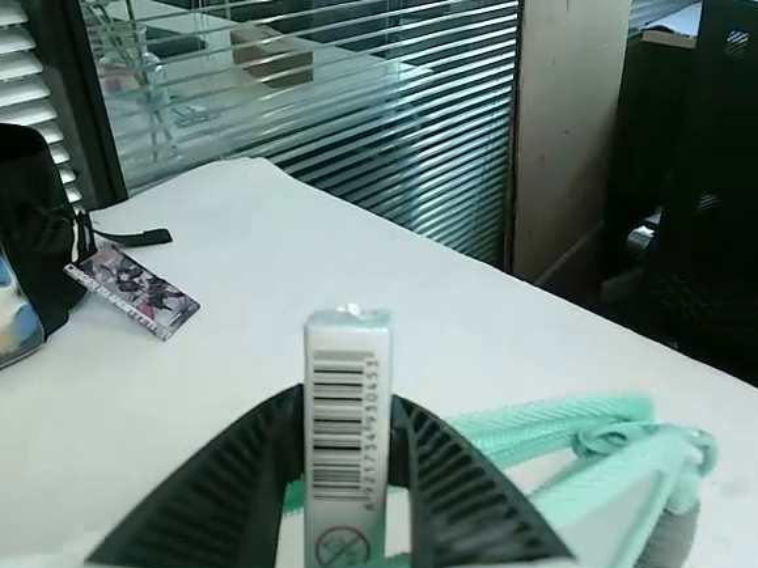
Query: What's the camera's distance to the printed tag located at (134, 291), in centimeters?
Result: 47.2
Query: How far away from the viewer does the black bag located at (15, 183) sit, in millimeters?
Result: 415
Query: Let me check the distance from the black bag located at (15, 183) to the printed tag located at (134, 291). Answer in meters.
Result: 0.111
